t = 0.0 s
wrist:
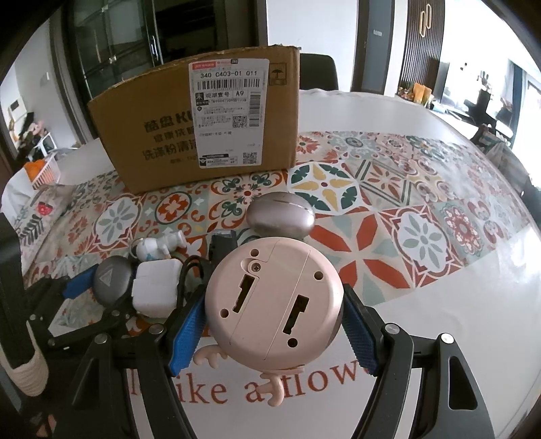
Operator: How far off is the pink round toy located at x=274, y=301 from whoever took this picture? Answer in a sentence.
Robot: That's 9.0 cm.
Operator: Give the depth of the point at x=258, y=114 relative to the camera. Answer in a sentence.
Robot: It's 18.8 cm away.
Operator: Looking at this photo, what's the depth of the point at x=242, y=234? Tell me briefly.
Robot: 20.0 cm from the camera.
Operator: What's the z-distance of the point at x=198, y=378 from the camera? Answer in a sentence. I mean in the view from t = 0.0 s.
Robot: The camera is 12.2 cm from the point at x=198, y=378.
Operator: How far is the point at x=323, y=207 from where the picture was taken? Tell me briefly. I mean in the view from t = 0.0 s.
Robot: Somewhere near 21.8 cm.
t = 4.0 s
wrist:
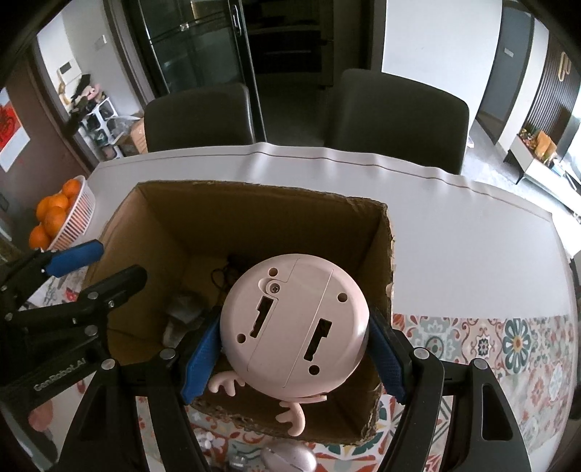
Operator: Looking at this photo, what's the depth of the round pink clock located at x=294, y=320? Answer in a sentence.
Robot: I'd say 9.1 cm.
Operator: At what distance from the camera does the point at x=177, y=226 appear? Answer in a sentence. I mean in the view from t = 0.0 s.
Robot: It's 20.8 cm away.
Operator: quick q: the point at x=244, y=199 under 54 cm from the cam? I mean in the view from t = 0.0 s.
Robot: yes
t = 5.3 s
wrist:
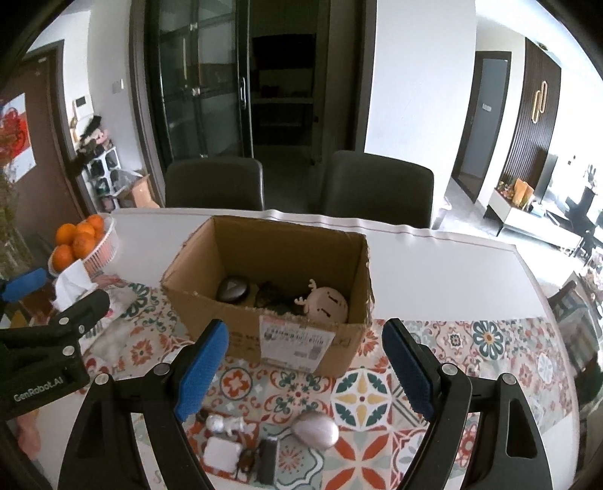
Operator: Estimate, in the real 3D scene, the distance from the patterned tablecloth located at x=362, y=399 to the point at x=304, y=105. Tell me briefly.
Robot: 318.1 cm
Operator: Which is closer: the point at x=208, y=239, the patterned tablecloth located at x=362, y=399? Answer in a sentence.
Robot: Pretty sure it's the patterned tablecloth located at x=362, y=399.
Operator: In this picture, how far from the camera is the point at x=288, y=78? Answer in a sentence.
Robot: I'd estimate 233.2 cm.
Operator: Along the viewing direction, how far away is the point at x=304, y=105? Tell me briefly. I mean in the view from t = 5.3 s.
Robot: 255.6 cm from the camera.
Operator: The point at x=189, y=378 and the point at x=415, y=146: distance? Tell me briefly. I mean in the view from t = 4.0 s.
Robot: Roughly 62.4 cm in a straight line.
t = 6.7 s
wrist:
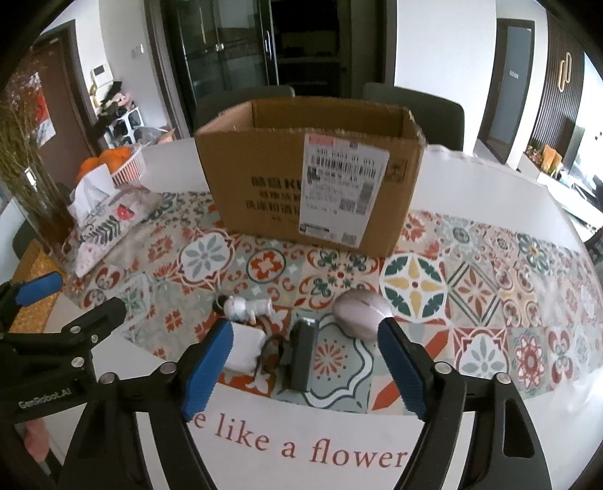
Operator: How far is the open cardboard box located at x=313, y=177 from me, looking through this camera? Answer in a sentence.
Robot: The depth is 21.1 cm.
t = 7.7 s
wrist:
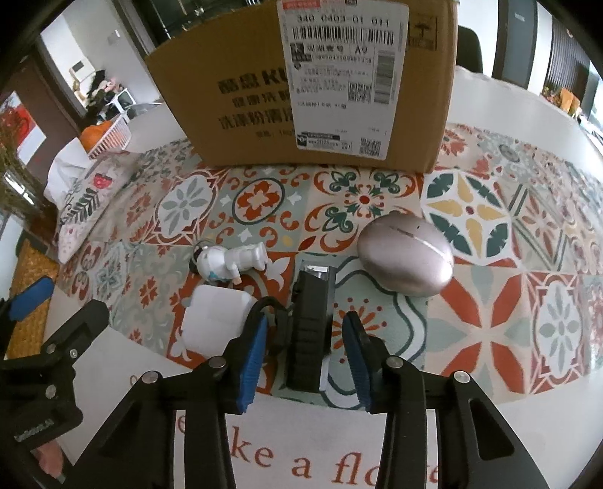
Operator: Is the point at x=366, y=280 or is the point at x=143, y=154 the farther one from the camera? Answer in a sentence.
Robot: The point at x=143, y=154, it's more distant.
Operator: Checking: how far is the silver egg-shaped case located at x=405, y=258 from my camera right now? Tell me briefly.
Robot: Estimated at 12.2 cm.
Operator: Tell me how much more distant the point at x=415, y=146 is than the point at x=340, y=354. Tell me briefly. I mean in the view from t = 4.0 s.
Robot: About 39.0 cm further away.
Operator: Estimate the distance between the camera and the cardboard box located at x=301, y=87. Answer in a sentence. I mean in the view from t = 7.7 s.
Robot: The camera is 12.5 cm from the cardboard box located at x=301, y=87.
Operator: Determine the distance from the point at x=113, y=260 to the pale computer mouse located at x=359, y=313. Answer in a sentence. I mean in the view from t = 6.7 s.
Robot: It comes to 40.7 cm.
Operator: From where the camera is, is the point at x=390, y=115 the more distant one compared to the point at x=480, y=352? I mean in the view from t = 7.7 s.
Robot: yes
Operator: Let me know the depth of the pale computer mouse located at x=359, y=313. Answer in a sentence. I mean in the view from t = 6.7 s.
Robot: I'd estimate 21.1 cm.
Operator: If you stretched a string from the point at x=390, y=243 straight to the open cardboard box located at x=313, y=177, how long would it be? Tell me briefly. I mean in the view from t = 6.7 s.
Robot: Approximately 11.4 cm.
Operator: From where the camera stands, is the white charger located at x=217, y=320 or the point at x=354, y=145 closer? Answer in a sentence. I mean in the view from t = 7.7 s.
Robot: The white charger located at x=217, y=320 is nearer the lens.
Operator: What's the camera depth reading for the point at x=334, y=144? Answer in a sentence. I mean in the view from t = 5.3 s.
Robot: It's about 140.8 cm away.
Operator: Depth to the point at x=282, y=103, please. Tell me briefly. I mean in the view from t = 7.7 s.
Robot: Somewhere near 14.0 cm.
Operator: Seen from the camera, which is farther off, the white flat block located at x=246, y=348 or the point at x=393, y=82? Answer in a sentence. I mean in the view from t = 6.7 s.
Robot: The point at x=393, y=82 is the more distant one.
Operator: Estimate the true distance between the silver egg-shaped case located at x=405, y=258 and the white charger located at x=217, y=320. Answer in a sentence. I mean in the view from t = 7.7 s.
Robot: They're about 11.3 cm apart.
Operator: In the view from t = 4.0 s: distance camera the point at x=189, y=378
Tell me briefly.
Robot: Looks like 6.3 cm.
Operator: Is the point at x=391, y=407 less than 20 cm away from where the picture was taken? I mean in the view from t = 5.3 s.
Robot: no
